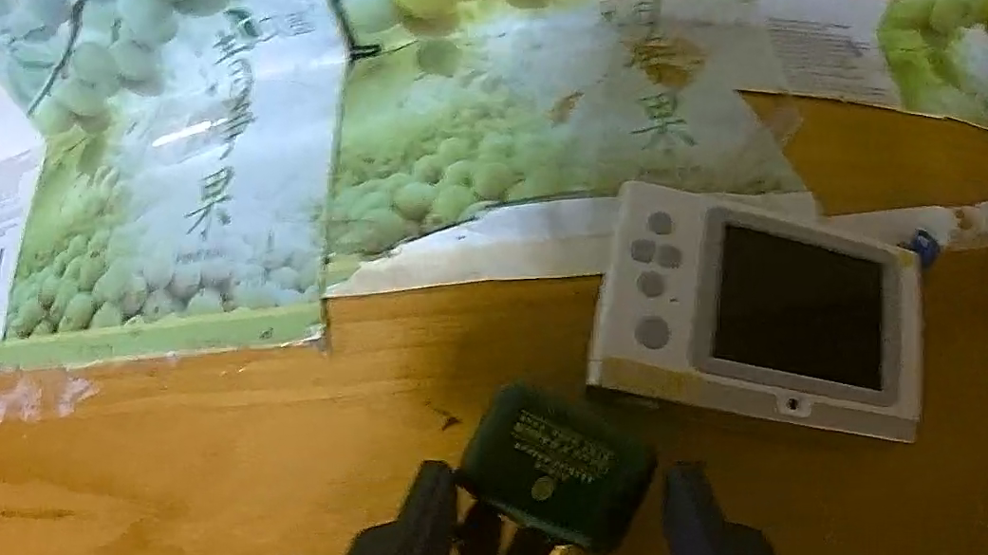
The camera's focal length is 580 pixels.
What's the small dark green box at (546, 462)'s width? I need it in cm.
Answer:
I'd put it at 3.7 cm.
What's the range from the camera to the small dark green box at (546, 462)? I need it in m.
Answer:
0.116 m, roughly.
